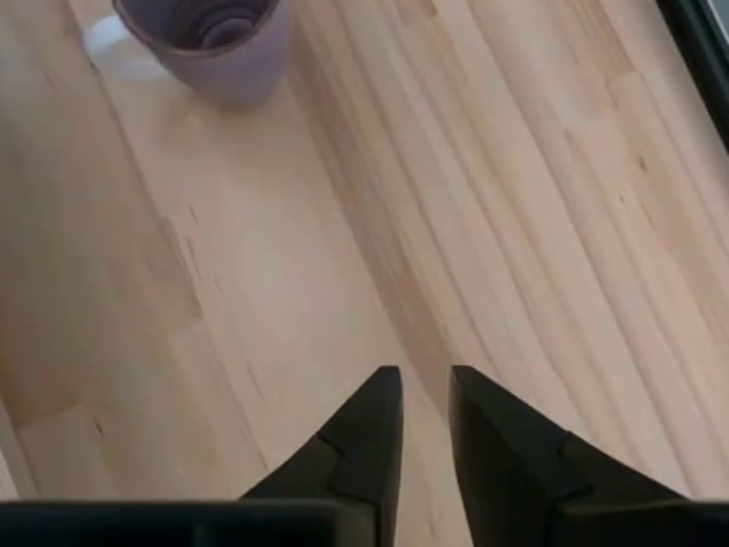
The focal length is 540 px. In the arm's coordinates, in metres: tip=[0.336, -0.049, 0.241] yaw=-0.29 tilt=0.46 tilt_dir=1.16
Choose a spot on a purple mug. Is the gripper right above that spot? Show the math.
Purple mug: pixel (212, 32)
Where the gripper would land: (374, 360)
Error right in the picture ~ -0.108 m
Error up in the picture ~ 0.211 m
Picture right, in the arm's axes = (cos(yaw), sin(yaw)) = (cos(-0.29), sin(-0.29)) = (0.958, -0.286)
Picture up, in the arm's axes = (-sin(yaw), cos(yaw)) = (0.286, 0.958)
Move = error right * picture right + error up * picture up = -0.108 * (0.958, -0.286) + 0.211 * (0.286, 0.958) = (-0.043, 0.233) m
New position = tip + move = (0.336, -0.049) + (-0.043, 0.233) = (0.293, 0.184) m
Length of the move = sqrt((-0.043)**2 + 0.233**2) = 0.237 m
Lined up (within 0.02 m)? 0.237 >= 0.02, so no
